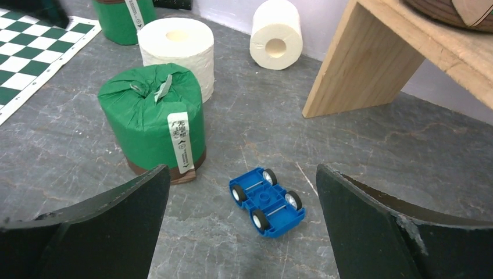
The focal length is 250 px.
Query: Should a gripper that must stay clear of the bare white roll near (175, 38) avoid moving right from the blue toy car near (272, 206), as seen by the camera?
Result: no
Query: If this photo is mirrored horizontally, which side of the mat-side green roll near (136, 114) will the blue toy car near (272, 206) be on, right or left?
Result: left
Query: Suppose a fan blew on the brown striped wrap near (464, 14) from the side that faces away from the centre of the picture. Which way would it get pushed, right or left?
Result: left
